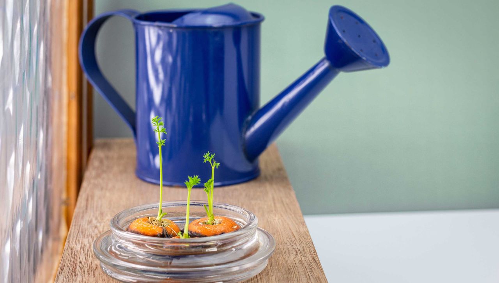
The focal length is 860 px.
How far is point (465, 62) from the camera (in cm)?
83.3
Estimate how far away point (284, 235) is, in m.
0.578
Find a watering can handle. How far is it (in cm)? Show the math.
Location: (96, 71)
Edge pixels: (94, 18), (133, 136)
Size in the image = √((133 - 94)² + (136 - 18)²) = 124 px
Physical size ≈ 10.2 cm
Distance = focal length × physical size / size in the image = 860 × 10.2 / 124 = 70.7 cm
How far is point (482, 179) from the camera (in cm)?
86.3
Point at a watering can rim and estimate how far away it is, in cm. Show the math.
Location: (192, 27)
Edge pixels: (131, 19), (262, 21)
Size in the image = √((262 - 131)² + (21 - 19)²) = 131 px
Physical size ≈ 10.1 cm
Distance = focal length × physical size / size in the image = 860 × 10.1 / 131 = 66.3 cm
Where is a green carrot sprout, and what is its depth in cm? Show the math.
Location: (160, 144)
Edge pixels: (158, 116), (160, 220)
Size in the image = √((160 - 158)² + (220 - 116)²) = 104 px
Physical size ≈ 6.3 cm
Distance = focal length × physical size / size in the image = 860 × 6.3 / 104 = 52.1 cm
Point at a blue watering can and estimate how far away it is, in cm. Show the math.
Location: (216, 86)
Edge pixels: (112, 104), (388, 56)
Size in the image = √((388 - 112)² + (104 - 56)²) = 280 px
Physical size ≈ 21.7 cm
Distance = focal length × physical size / size in the image = 860 × 21.7 / 280 = 66.7 cm
